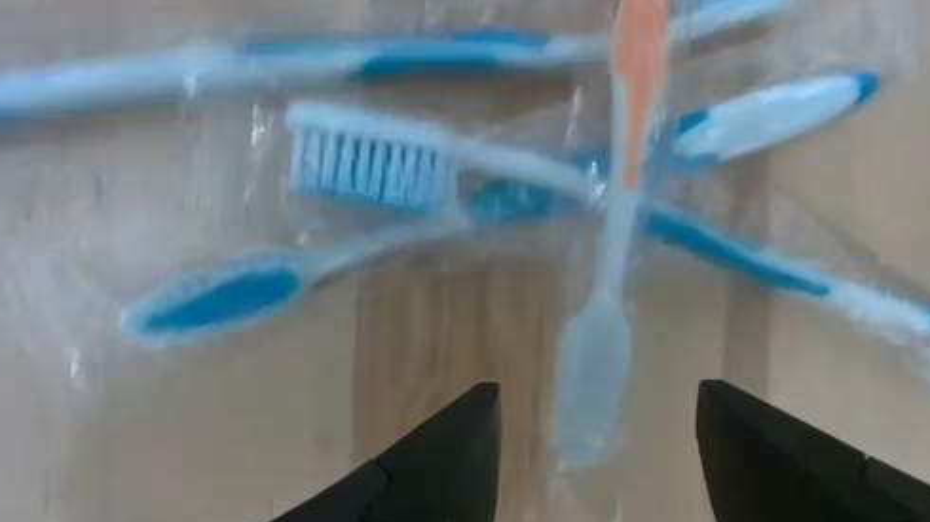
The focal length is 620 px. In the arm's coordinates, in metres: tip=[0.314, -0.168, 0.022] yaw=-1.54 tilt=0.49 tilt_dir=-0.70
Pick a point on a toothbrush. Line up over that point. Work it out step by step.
Toothbrush: at (598, 335)
Where the gripper would land: (549, 385)
Error right in the image ~ 0.012 m
Error up in the image ~ 0.012 m
Image right, in the arm's axes = (cos(yaw), sin(yaw)) = (cos(-1.54), sin(-1.54)) = (0.031, -1.000)
Image up, in the arm's axes = (-sin(yaw), cos(yaw)) = (1.000, 0.031)
Move = error right * image right + error up * image up = 0.012 * (0.031, -1.000) + 0.012 * (1.000, 0.031) = (0.012, -0.012) m
Goal = tip + move = (0.314, -0.168) + (0.012, -0.012) = (0.326, -0.180) m
Length of the move = sqrt(0.012**2 + (-0.012)**2) = 0.017 m
Lined up to begin with (within 0.02 m)? 0.017 < 0.02, so yes
